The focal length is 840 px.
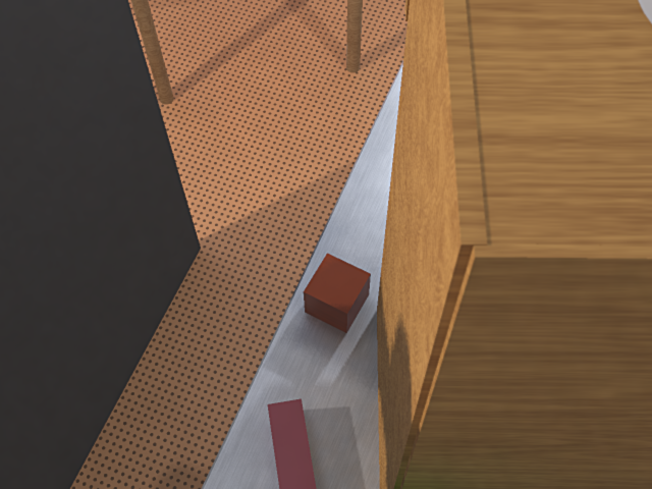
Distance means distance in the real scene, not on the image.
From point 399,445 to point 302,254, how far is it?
106.9 cm

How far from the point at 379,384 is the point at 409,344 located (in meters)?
0.270

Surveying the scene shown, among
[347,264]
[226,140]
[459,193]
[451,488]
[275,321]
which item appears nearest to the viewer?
[459,193]

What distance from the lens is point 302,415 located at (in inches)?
24.79

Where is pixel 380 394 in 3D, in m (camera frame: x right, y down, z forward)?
(0.041, 0.113, 0.629)

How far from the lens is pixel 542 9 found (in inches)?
10.36

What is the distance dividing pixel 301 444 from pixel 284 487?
0.033m

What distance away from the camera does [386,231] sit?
566 mm

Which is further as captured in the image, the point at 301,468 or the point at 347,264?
the point at 347,264

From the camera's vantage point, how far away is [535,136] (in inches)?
9.45

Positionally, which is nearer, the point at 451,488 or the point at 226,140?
the point at 451,488

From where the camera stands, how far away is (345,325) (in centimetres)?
67.8

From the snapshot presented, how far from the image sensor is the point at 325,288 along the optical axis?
0.667 meters

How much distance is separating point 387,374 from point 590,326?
0.290 meters

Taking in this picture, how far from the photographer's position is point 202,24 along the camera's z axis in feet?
5.773

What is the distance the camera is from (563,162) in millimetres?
236

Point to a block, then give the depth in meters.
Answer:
(336, 292), 0.665 meters

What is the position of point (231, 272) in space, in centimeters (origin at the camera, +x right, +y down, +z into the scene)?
(-16.7, 5.0, 147.8)
